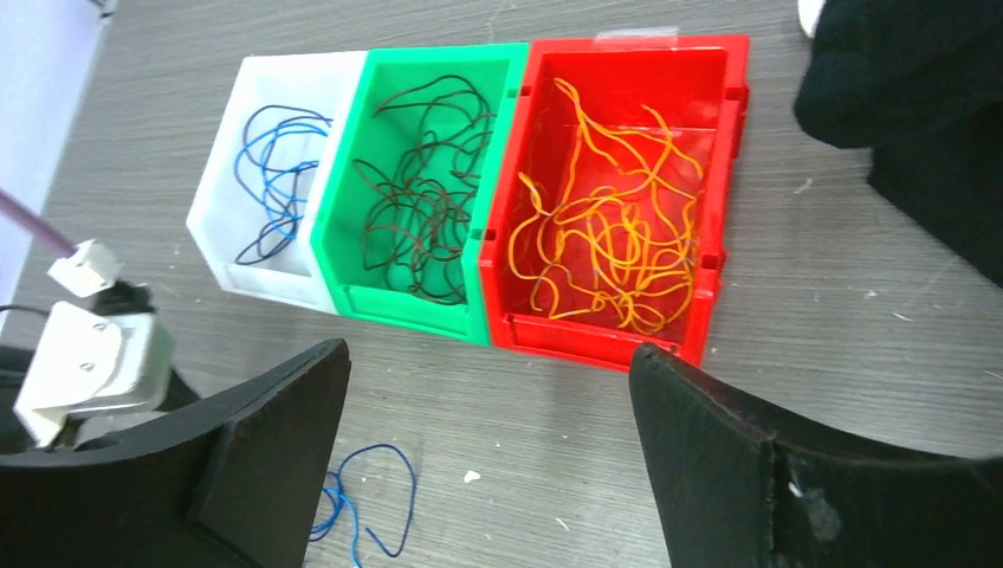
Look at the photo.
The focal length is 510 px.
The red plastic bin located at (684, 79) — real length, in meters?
0.182 m
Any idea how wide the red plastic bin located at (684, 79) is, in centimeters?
11.8 cm
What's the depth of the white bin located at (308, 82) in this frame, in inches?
15.3 in
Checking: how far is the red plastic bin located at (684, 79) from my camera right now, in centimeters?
29.0 cm
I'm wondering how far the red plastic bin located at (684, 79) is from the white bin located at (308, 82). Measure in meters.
0.273 m
